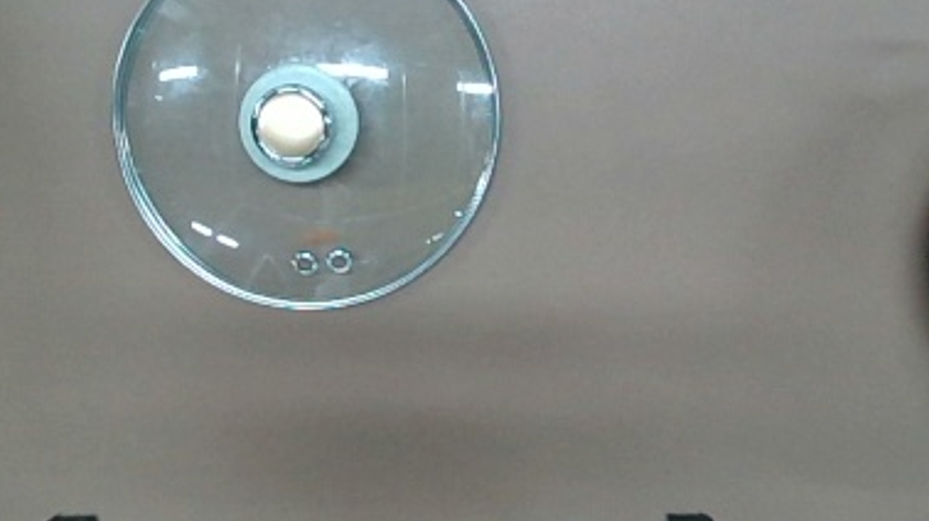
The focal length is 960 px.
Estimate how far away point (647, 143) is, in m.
0.588
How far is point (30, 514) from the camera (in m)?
0.621
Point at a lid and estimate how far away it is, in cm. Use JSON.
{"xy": [303, 79], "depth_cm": 55.9}
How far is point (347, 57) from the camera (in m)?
0.584
